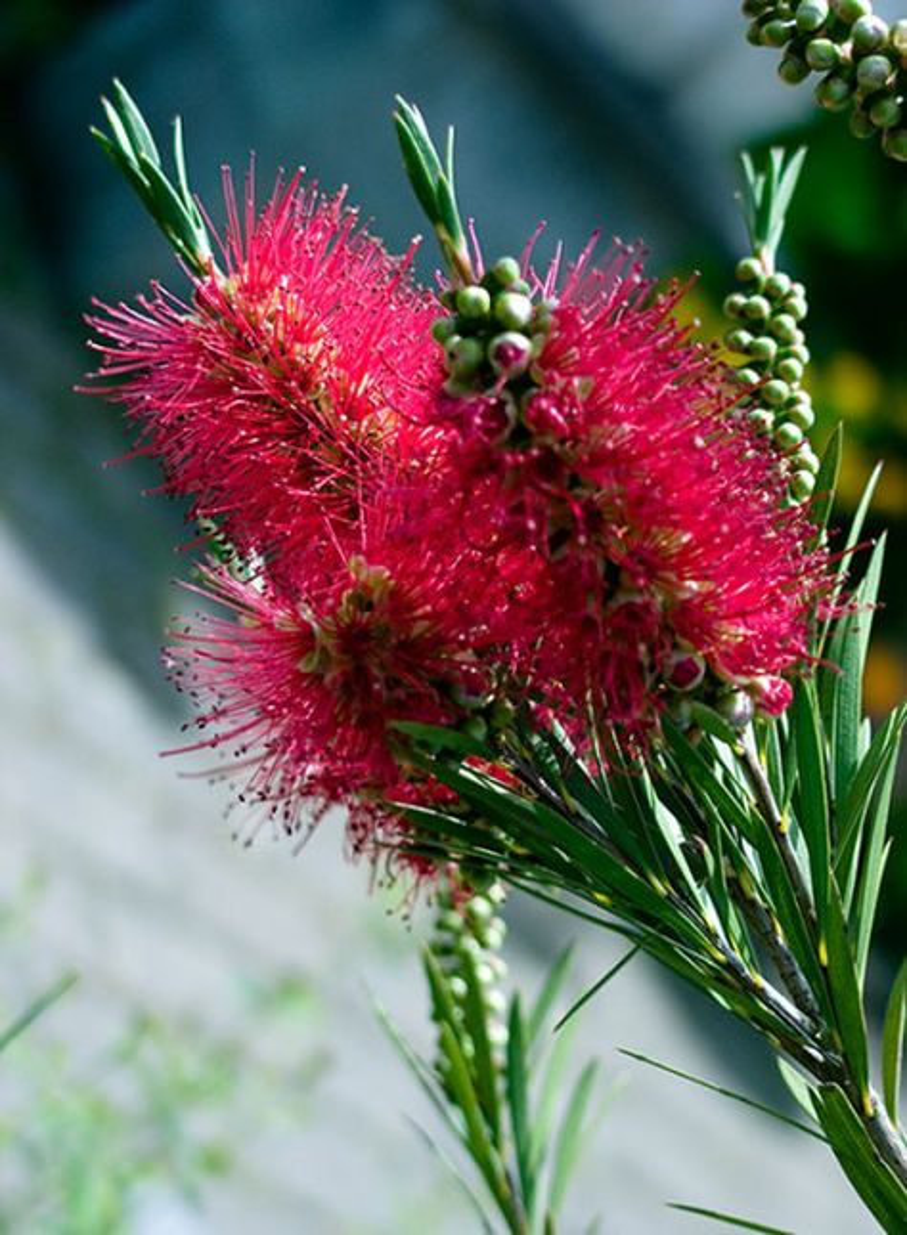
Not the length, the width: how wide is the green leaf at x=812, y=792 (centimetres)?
0.5 cm.
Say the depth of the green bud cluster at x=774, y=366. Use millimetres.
434 mm.
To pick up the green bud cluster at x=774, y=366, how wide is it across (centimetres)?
1.3 cm.
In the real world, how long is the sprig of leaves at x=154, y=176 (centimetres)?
3.5 cm.
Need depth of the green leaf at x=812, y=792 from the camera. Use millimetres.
404 mm.
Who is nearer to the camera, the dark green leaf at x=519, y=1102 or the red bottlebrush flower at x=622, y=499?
The red bottlebrush flower.
